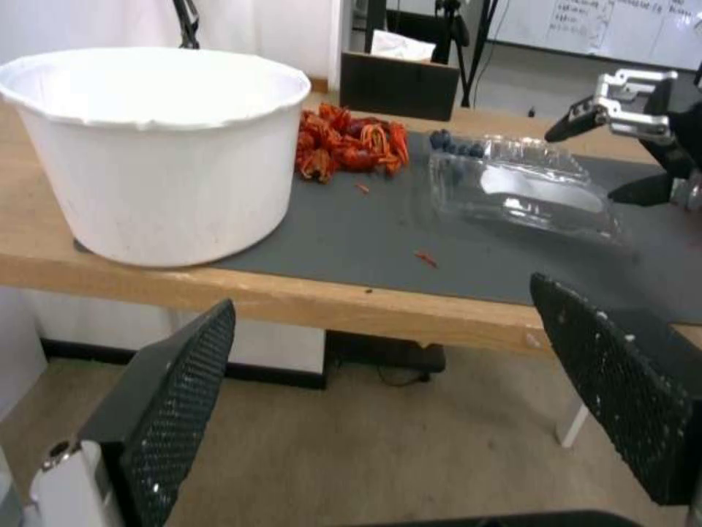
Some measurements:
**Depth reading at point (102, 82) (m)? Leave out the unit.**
0.329

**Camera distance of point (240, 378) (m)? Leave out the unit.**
1.223

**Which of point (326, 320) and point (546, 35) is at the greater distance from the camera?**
point (546, 35)

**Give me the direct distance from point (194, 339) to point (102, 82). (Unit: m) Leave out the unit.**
0.339

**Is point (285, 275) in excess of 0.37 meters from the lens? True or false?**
false

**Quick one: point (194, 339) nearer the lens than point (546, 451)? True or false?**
true

